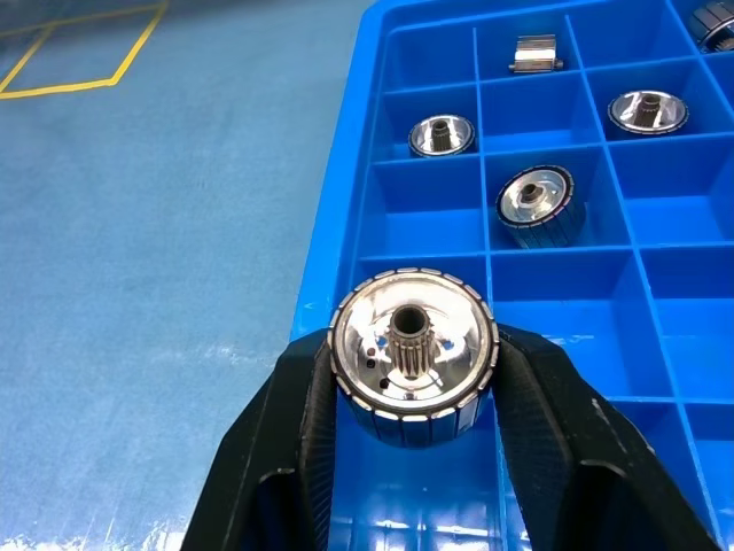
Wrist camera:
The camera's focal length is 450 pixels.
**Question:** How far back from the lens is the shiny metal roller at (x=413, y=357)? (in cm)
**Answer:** 9.2

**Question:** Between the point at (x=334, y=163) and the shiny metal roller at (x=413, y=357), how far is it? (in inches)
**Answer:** 4.7

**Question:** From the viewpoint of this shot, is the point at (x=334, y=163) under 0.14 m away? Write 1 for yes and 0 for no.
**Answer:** 0

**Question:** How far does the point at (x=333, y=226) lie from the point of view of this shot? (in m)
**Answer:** 0.166

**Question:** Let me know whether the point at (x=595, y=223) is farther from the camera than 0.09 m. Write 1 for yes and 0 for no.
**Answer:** 1

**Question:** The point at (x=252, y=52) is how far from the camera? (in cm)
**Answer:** 41.6

